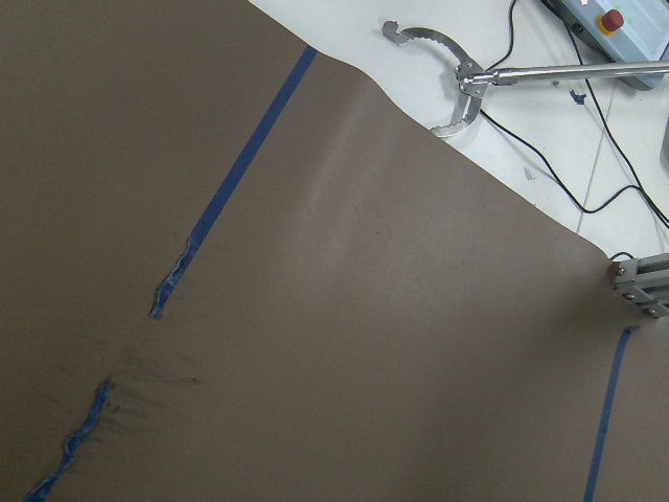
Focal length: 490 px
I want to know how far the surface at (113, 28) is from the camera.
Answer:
0.351 meters
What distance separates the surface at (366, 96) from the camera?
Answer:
0.423 meters
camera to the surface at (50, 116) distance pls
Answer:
0.322 meters
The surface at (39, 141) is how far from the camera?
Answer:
0.316 meters
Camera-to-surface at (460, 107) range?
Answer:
0.598 meters
